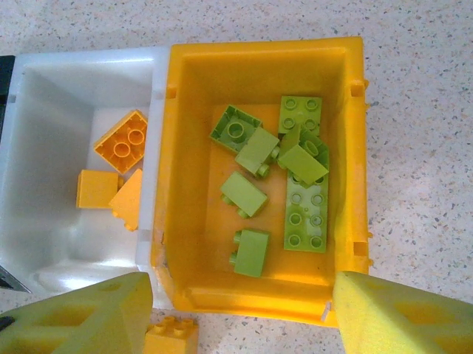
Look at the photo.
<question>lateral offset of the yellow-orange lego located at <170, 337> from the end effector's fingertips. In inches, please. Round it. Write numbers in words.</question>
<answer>Left two inches.</answer>
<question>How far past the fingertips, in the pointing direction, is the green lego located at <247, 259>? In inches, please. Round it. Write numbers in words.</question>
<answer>Four inches.</answer>
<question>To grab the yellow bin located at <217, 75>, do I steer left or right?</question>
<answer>Left.</answer>
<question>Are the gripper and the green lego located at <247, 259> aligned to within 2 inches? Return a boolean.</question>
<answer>False</answer>
